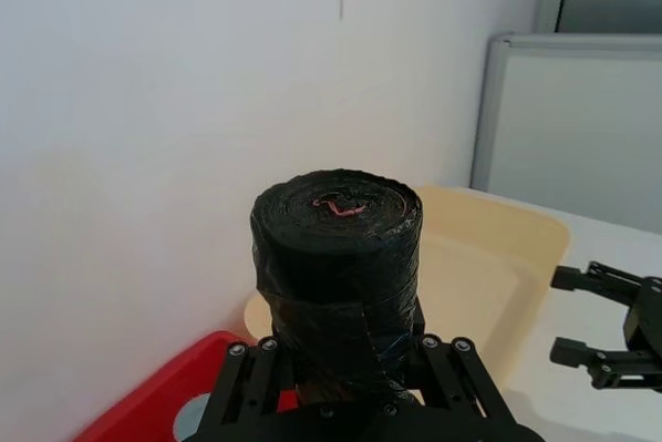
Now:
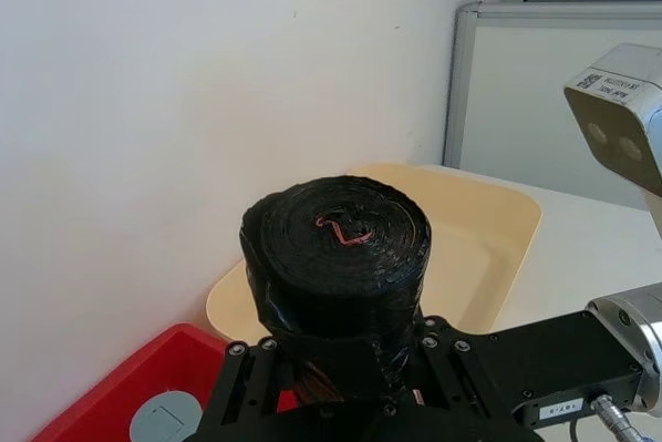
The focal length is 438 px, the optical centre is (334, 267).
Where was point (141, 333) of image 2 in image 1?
[183, 338]
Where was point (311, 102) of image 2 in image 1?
[348, 126]
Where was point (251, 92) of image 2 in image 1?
[294, 116]
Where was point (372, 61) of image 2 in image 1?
[406, 88]
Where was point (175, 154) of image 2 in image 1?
[224, 172]
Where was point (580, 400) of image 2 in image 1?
moved
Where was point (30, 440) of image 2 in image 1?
[82, 431]
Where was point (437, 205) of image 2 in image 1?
[466, 227]
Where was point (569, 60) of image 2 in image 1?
[600, 89]
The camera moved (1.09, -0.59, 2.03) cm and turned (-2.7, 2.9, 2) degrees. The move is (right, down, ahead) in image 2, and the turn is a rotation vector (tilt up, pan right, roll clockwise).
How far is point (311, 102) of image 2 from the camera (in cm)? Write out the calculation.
Same point in image 1: (348, 126)
Lens distortion: small
With the camera's turn undone = (348, 126) rotated by (2.7, -2.9, -2) degrees = (320, 103)
Disparity in x = 320 - 311 = 9 px, too small to triangulate
Depth ≈ 53.7 cm
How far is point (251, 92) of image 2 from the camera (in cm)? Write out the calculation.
Same point in image 1: (294, 116)
Lens distortion: small
With the camera's turn undone = (294, 116) rotated by (2.7, -2.9, -2) degrees = (265, 93)
Disparity in x = 265 - 251 = 14 px
Pixels from centre = 265 - 334 = -69 px
Depth = (focal length · move right - pixels from centre · move ahead) / disparity = (438 · 1.09 - (-69) · 2.03) / 14 = (477.42 - (-140.07)) / 14 = 617.49 / 14 = 44.1 cm
